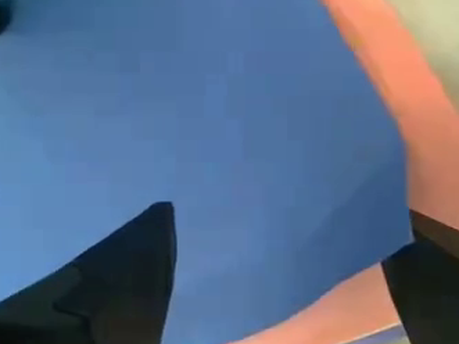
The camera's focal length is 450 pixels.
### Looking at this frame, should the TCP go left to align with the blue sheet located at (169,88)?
Yep

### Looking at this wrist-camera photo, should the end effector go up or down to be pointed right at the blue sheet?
Up

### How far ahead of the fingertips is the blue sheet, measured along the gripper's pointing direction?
4.7 cm

